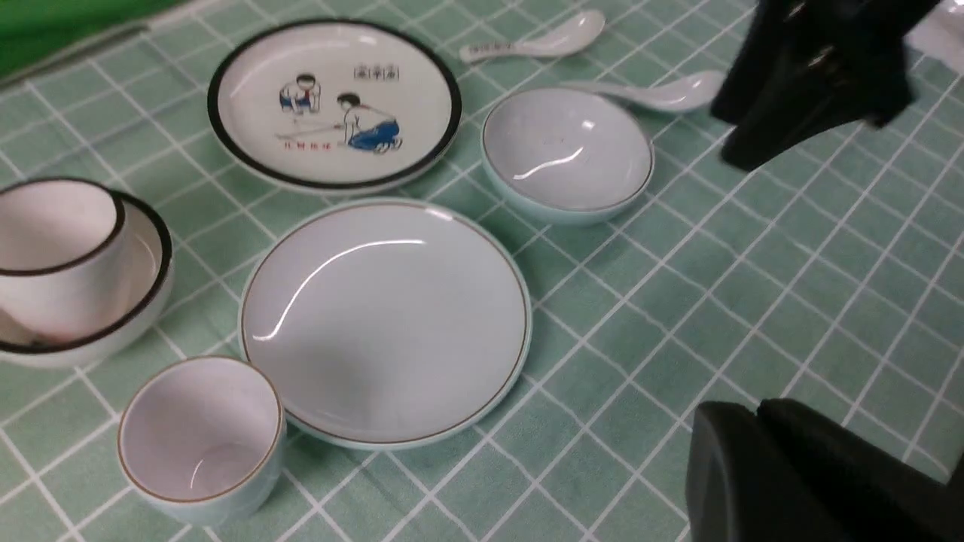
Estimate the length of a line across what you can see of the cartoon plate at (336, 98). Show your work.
True size ≈ 18.7 cm
Opposite edges: (209, 93), (460, 118)
Apparent size = √((460 - 209)² + (118 - 93)²) = 252 px
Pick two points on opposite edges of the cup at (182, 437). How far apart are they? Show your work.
True size ≈ 7.3 cm
Opposite edges: (118, 430), (283, 449)
Apparent size = √((283 - 118)² + (449 - 430)²) = 166 px
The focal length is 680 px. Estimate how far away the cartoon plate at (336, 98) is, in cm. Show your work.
Distance from the camera = focal length × true size / apparent size = 680 × 18.7 / 252 = 50.5 cm
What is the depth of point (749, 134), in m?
0.370
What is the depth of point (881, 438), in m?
0.440
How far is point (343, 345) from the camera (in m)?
0.424
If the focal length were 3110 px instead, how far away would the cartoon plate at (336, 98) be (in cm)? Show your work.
Distance from the camera = focal length × true size / apparent size = 3110 × 18.7 / 252 = 230.8 cm
